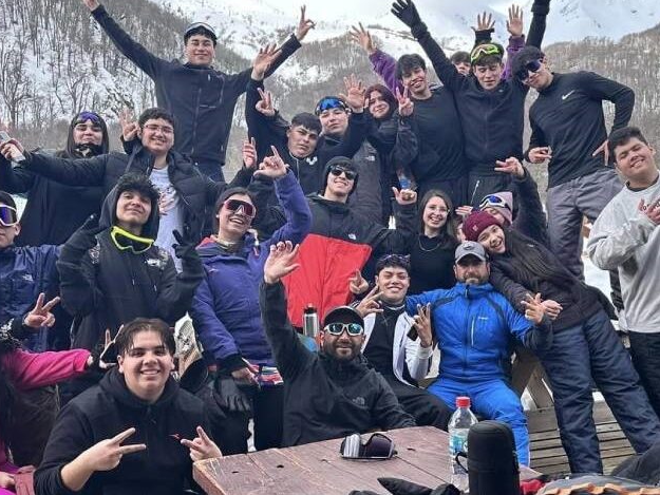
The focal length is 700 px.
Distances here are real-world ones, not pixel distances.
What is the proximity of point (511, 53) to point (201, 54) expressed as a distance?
2.62 m

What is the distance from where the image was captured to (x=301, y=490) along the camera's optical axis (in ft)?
7.69

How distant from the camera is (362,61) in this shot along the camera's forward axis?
225 feet

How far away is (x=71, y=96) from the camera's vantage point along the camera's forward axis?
1861 inches

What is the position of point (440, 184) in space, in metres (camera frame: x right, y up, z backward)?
(0.89, 0.51, -5.79)

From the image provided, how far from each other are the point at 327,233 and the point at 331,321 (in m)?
1.21

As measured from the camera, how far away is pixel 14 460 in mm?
3364

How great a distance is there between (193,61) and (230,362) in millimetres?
3019

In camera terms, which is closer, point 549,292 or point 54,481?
point 54,481

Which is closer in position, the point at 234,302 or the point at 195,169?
the point at 234,302

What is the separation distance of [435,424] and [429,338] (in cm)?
54

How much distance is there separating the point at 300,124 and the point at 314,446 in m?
3.38

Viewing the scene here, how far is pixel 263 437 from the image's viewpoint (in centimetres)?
393

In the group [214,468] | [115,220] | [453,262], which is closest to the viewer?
[214,468]

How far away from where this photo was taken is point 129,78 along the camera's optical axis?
52.7 m

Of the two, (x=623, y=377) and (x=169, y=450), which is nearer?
(x=169, y=450)

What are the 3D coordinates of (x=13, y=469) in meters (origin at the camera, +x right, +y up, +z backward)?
(-1.48, -1.04, -3.15)

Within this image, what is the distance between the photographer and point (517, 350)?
478 centimetres

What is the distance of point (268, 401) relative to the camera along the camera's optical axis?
394cm

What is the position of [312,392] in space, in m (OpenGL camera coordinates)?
(-0.10, -0.77, -3.71)

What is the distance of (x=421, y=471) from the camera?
8.22ft

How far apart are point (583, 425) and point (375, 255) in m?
1.72

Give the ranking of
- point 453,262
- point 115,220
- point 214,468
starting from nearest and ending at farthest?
1. point 214,468
2. point 115,220
3. point 453,262
